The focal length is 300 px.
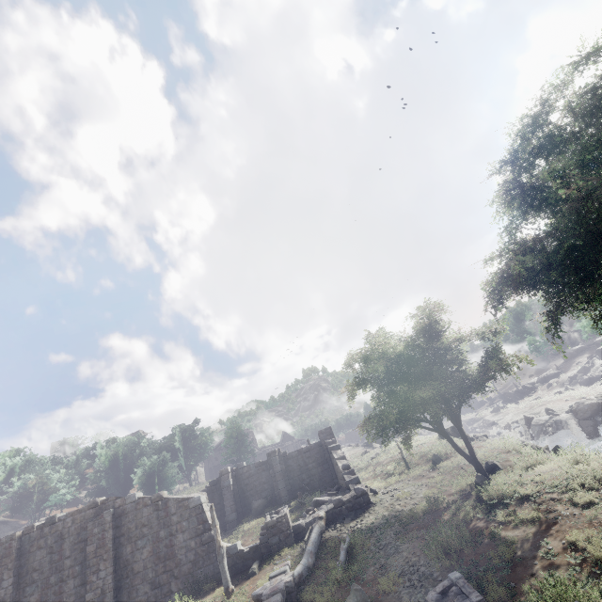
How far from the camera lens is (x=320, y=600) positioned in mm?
10375

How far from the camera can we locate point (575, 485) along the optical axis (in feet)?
35.5

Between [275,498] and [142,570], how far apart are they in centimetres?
1144

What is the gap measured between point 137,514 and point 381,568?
13888mm

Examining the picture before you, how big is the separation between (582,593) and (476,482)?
7.13m

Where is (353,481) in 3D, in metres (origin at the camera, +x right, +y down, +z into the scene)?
(3.23, 11.16, 18.64)

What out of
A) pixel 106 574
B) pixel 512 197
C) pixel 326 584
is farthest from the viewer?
pixel 106 574

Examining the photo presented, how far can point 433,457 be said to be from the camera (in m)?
21.2

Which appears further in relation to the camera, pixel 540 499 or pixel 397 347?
pixel 397 347

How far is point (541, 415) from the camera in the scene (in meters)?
49.1

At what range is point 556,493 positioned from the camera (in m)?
11.0

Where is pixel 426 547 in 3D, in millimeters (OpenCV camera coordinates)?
(4319, 8492, 10352)

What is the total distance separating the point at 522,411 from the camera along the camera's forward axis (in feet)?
184

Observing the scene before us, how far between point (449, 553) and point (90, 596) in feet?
57.5

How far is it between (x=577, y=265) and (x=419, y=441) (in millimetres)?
25111

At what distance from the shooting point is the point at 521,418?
175ft

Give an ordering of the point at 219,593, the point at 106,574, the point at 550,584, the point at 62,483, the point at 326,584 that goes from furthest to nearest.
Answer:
1. the point at 62,483
2. the point at 106,574
3. the point at 219,593
4. the point at 326,584
5. the point at 550,584

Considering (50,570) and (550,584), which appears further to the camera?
(50,570)

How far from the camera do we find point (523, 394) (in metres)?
74.0

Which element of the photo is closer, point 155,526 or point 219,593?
point 219,593

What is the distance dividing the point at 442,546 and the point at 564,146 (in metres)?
13.9

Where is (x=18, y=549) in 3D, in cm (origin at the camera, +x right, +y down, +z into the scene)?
(-1541, 1356, 1641)

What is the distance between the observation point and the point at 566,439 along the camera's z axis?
37406 millimetres
